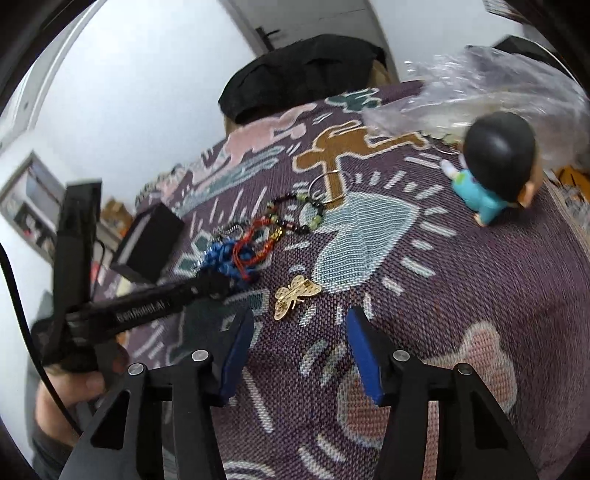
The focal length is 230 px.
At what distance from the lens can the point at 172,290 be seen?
0.420 feet

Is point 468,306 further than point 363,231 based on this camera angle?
No

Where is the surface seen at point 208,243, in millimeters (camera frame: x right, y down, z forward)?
(-114, -14, 272)

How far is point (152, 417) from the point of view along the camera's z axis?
50mm

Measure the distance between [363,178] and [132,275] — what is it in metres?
0.341

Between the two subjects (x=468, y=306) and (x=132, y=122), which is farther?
(x=132, y=122)

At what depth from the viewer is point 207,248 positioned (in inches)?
10.59

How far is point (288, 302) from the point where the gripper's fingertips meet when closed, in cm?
4.3

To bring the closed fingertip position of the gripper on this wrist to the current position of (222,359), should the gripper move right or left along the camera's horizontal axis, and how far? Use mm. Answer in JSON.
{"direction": "left", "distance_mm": 29}

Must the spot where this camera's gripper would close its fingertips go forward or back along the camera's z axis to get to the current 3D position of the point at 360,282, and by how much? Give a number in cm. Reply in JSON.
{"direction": "forward", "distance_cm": 3.1}

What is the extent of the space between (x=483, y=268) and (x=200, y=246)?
0.303 m

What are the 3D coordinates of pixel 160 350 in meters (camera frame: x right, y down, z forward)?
(-0.155, 0.108, 0.205)

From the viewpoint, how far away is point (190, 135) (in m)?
1.516

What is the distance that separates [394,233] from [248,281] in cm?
13.3

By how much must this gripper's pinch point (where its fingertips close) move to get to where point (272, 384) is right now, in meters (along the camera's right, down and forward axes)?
(-0.020, 0.055, 0.012)

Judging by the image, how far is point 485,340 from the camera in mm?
95

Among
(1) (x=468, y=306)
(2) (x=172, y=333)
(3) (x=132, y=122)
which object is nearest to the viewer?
(1) (x=468, y=306)

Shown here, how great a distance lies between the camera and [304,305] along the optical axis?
0.169 m

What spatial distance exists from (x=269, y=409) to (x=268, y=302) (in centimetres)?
8.6

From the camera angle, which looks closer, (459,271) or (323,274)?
(459,271)

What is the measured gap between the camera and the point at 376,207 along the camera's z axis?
19.2 cm

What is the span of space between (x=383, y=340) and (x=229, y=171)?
383 millimetres

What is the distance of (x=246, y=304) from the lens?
19.2cm

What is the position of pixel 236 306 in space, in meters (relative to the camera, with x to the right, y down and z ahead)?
(-0.056, 0.047, 0.196)

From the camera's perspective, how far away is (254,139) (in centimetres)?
41.1

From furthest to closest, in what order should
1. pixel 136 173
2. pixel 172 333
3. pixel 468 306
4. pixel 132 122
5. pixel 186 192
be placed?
pixel 136 173 → pixel 132 122 → pixel 186 192 → pixel 172 333 → pixel 468 306

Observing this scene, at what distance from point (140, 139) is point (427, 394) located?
2.239 m
